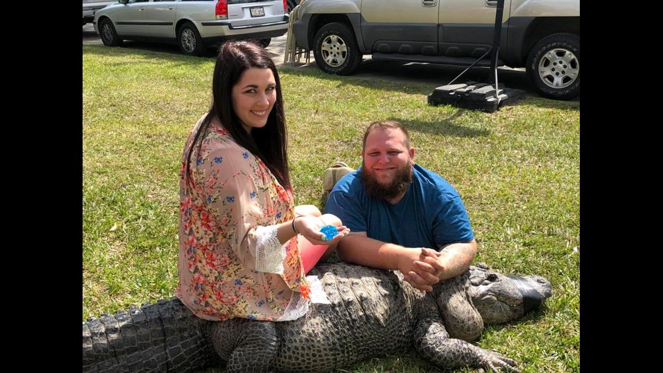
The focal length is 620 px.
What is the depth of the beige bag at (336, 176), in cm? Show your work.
Endpoints: (352, 168), (324, 198)
True size ≈ 35.1 cm
Size in the image = √((352 − 324)² + (198 − 168)²) = 41 px
Depth = focal length × true size / size in the image = 620 × 35.1 / 41 = 530.8 cm
